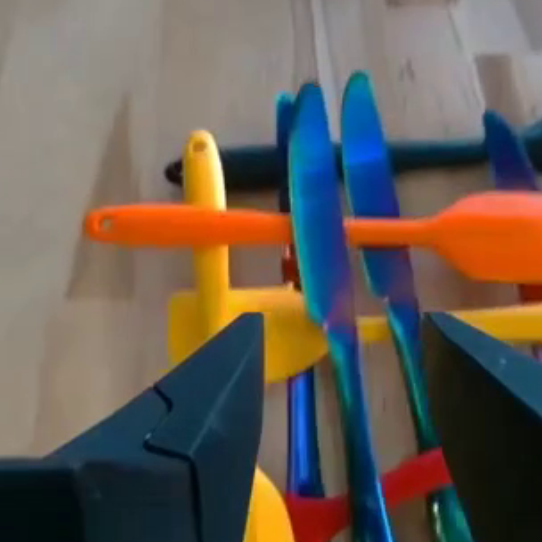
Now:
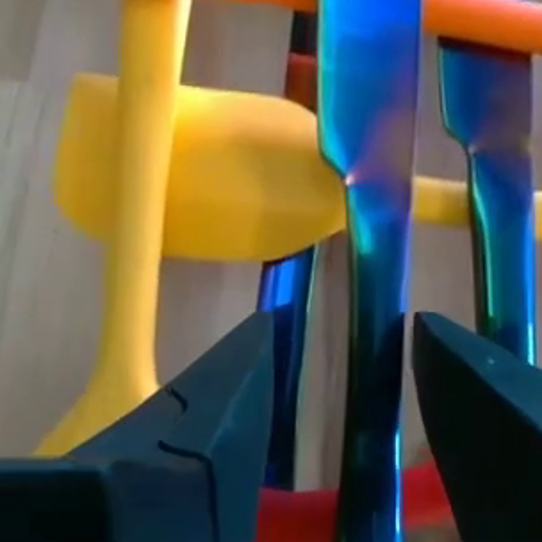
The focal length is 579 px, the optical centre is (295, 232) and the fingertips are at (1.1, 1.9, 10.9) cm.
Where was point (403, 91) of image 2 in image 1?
[344, 274]
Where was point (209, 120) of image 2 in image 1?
[247, 305]
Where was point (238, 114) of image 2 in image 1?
[262, 300]
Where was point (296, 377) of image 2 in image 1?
[316, 439]
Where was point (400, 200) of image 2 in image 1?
[350, 333]
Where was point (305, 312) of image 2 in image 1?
[314, 406]
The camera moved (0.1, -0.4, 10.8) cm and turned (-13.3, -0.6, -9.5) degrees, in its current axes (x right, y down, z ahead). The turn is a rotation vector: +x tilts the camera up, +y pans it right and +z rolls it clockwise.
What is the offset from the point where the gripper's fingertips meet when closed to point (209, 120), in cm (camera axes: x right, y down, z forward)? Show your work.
In image 1: (247, 305)
Lens distortion: small
With the camera's turn undone = (247, 305) rotated by (13.3, 0.6, 9.5) degrees = (253, 162)
Parallax in x = 253 - 209 = 44 px
Pixels from centre = 253 - 295 = -42 px
Depth = (focal length · move right - pixels from centre · move ahead) / parallax = (579 · 0.1 - (-42) · 10.8) / 44 = (57.9 - (-453.6)) / 44 = 511.5 / 44 = 11.6 cm
Right of the camera = (x - centre x) · depth / focal length = (209 - 295) · 11.6 / 579 = -1.7 cm
Down from the camera = (y - centre y) · depth / focal length = (120 - 232) · 11.6 / 579 = -2.2 cm
From the fingertips = (right, down, depth) - fingertips = (-1.7, -2.2, 11.6) - (1.1, 1.9, 10.9) = (-2.8, -4.1, 0.7) cm
Between the fingers? no
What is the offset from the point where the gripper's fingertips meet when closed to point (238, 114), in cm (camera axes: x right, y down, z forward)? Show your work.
In image 1: (262, 300)
Lens distortion: small
With the camera's turn undone = (262, 300) rotated by (13.3, 0.6, 9.5) degrees = (268, 160)
Parallax in y = 160 - 114 = 46 px
Pixels from centre = 160 - 232 = -72 px
Depth = (focal length · move down - pixels from centre · move ahead) / parallax = (579 · (-0.4) - (-72) · 10.8) / 46 = (-231.6 - (-777.6)) / 46 = 546 / 46 = 11.9 cm
Right of the camera = (x - centre x) · depth / focal length = (238 - 295) · 11.9 / 579 = -1.2 cm
Down from the camera = (y - centre y) · depth / focal length = (114 - 232) · 11.9 / 579 = -2.4 cm
From the fingertips = (right, down, depth) - fingertips = (-1.2, -2.4, 11.9) - (1.1, 1.9, 10.9) = (-2.3, -4.3, 1.0) cm
Between the fingers? no
